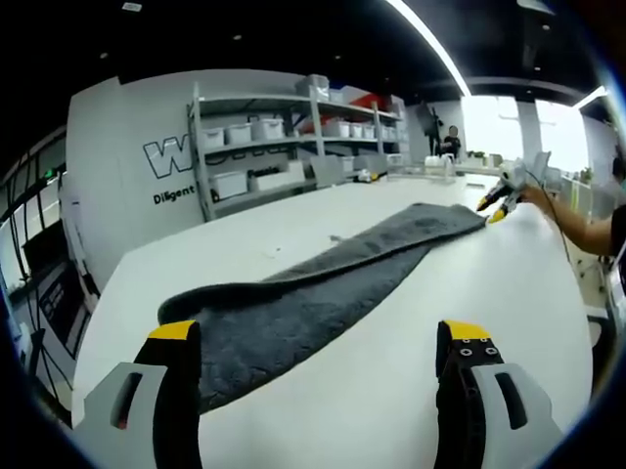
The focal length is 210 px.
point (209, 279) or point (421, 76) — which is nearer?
point (209, 279)

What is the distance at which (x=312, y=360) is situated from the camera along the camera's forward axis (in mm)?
175

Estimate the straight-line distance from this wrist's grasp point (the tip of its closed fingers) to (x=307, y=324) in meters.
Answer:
0.10

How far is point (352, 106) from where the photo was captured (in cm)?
284.1

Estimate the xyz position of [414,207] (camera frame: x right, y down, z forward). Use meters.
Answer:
(0.306, -0.084, 0.602)

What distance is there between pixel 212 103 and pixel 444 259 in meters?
2.37

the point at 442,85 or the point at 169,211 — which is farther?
the point at 442,85

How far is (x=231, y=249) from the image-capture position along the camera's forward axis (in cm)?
50.1

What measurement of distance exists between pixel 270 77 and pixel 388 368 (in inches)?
140.04

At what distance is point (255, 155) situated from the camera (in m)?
2.63

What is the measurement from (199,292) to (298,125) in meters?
3.30

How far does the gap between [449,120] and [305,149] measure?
4369 mm

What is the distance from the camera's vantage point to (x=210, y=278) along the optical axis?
359 millimetres

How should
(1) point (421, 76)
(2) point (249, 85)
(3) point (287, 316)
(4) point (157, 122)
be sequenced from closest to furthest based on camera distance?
(3) point (287, 316)
(4) point (157, 122)
(2) point (249, 85)
(1) point (421, 76)

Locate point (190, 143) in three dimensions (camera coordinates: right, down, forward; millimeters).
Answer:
(-1542, -1107, 2003)

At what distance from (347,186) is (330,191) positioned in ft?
0.66

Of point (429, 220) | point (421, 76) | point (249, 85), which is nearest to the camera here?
point (429, 220)

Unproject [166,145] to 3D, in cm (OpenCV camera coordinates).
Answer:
(-177.3, -105.1, 180.4)

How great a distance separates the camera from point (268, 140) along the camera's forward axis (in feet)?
6.85

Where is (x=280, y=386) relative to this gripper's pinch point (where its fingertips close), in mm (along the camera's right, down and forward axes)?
(-30, 85, 22)

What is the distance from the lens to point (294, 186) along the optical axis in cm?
252.0

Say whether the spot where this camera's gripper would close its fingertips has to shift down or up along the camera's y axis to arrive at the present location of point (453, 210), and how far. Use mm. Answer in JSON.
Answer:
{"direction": "up", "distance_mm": 118}

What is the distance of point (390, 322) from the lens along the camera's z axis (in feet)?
0.67

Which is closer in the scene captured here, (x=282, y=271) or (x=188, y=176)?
(x=282, y=271)

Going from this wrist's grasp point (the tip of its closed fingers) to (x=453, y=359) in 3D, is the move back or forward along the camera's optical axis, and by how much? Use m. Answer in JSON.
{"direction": "back", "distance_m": 0.062}

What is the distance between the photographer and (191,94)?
1824 millimetres

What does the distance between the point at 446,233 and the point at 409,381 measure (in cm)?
33.3
